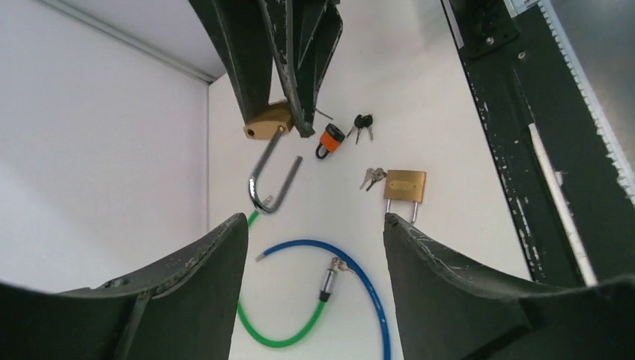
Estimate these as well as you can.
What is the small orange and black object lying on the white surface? A small padlock
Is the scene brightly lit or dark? Brightly lit
Is the spot at [472, 166] in excess of 100 cm from the lens? No
Relative to the camera, is the spot at [341, 55] farther off than the table near [419, 82]? Yes
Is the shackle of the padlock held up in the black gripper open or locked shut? The shackle is open.
